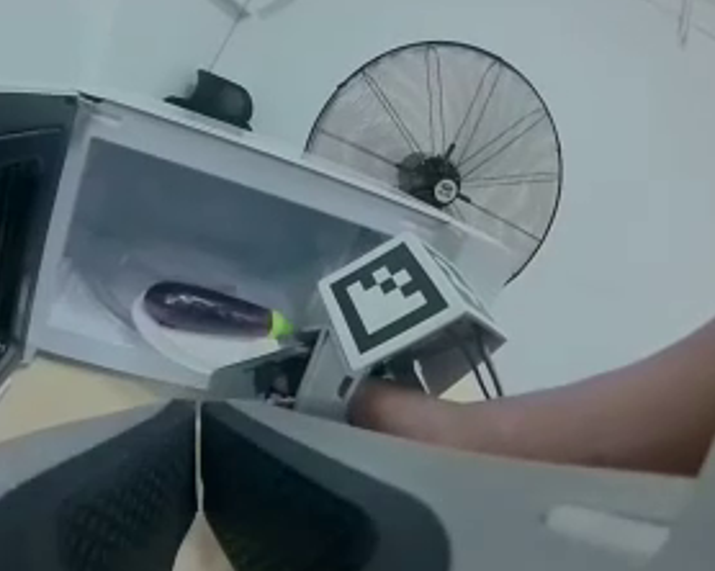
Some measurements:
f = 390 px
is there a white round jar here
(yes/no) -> No
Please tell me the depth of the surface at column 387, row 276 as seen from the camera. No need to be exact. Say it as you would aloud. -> Twenty-three centimetres
